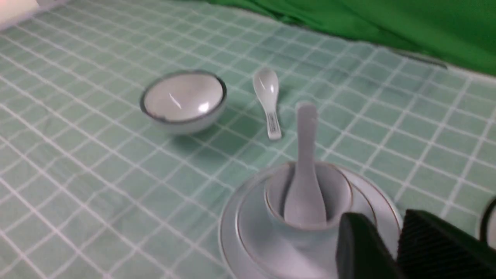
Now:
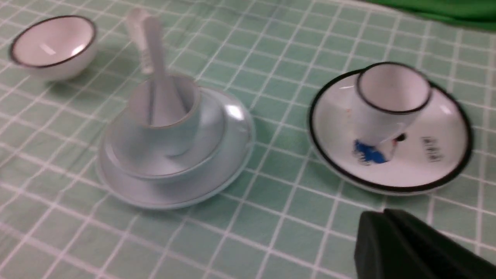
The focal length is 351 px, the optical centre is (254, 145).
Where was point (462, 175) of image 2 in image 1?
out of view
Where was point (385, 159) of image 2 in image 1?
out of view
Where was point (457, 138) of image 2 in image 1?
out of view
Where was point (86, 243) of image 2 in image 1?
out of view
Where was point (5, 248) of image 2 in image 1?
out of view
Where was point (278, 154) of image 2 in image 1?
hidden
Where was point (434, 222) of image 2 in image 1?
out of view
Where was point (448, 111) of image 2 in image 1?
out of view
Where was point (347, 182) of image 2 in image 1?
out of view
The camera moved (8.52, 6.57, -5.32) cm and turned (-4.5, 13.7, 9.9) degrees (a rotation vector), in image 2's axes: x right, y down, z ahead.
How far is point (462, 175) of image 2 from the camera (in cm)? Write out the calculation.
Match in image 1: out of view, so can't triangulate
Estimated depth ≈ 40.0 cm
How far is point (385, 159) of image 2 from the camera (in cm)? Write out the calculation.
Match in image 1: out of view, so can't triangulate
Estimated depth ≈ 40.7 cm
